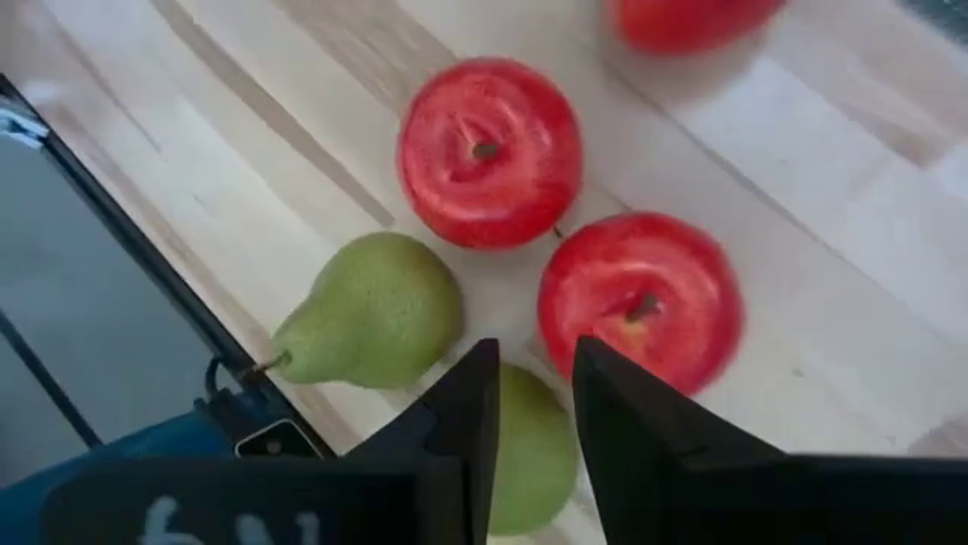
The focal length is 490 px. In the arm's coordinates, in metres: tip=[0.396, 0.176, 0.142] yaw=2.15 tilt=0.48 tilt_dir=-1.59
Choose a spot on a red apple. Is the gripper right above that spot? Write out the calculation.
Red apple: at (489, 153)
Going straight down, the gripper lands at: (603, 306)
Error right in the image ~ -0.044 m
Error up in the image ~ 0.056 m
Image right, in the arm's axes = (cos(yaw), sin(yaw)) = (cos(2.15), sin(2.15)) = (-0.547, 0.837)
Image up, in the arm's axes = (-sin(yaw), cos(yaw)) = (-0.837, -0.547)
Move = error right * image right + error up * image up = -0.044 * (-0.547, 0.837) + 0.056 * (-0.837, -0.547) = (-0.023, -0.067) m
Target = tip + move = (0.396, 0.176) + (-0.023, -0.067) = (0.373, 0.109) m
Length of the move = sqrt((-0.023)**2 + (-0.067)**2) = 0.071 m
Lined up (within 0.02 m)? 0.071 >= 0.02, so no
